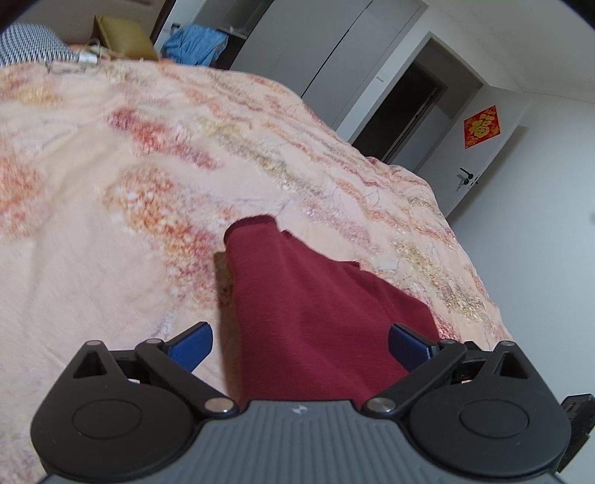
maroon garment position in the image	(316, 317)
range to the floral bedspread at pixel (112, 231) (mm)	198
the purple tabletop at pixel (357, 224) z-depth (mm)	no purple tabletop in this image
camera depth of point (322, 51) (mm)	2098
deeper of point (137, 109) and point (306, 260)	point (137, 109)
